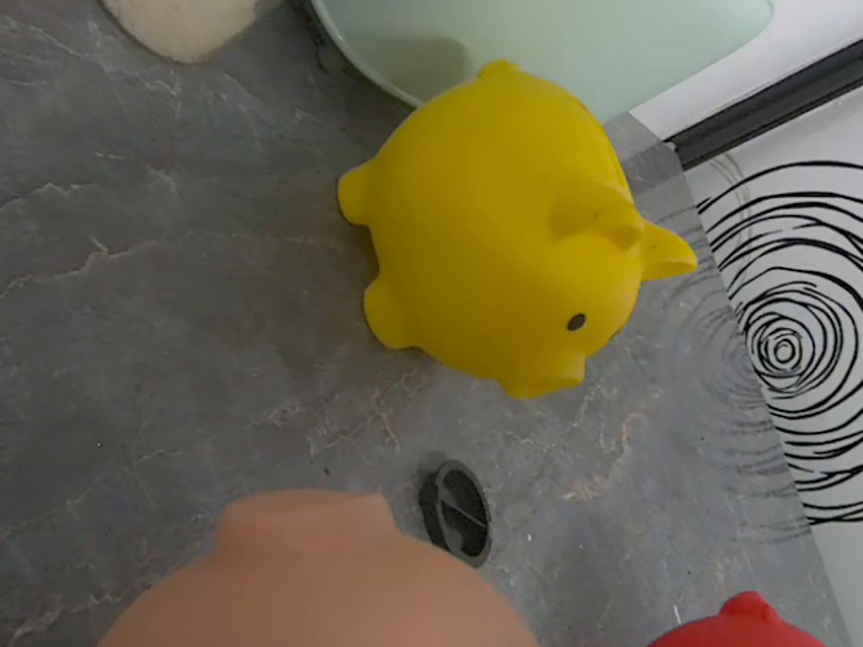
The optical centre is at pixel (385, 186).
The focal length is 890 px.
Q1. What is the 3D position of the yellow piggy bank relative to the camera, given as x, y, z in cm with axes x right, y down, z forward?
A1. (4.8, 1.5, 31.3)

